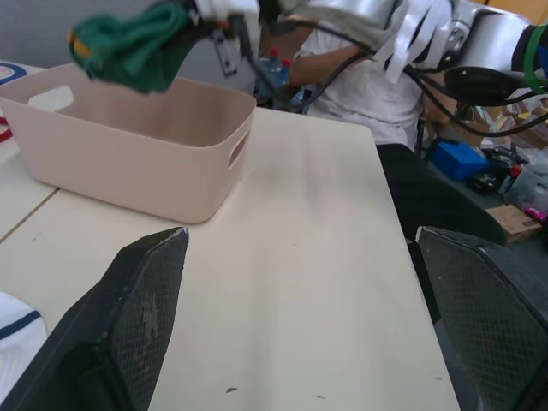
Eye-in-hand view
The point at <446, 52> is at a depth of 12.4 in.
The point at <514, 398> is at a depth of 2.4 in.
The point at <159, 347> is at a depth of 2.9 in.
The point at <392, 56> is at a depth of 12.4 in.
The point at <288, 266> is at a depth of 12.8 in.
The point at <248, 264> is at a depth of 12.6 in.
